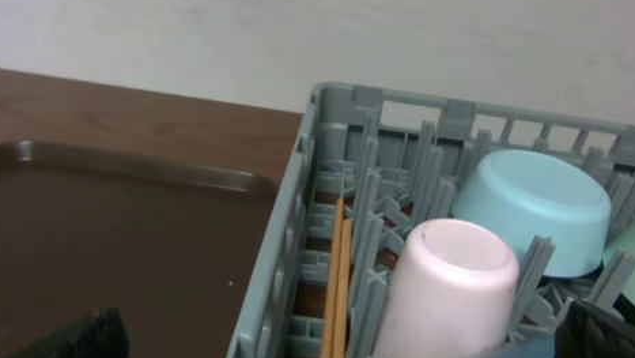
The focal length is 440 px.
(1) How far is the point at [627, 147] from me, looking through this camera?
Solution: approx. 43.6 cm
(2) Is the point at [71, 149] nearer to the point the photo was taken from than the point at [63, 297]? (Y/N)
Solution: N
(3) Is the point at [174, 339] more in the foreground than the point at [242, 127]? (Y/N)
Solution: Y
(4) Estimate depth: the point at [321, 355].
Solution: approx. 26.0 cm
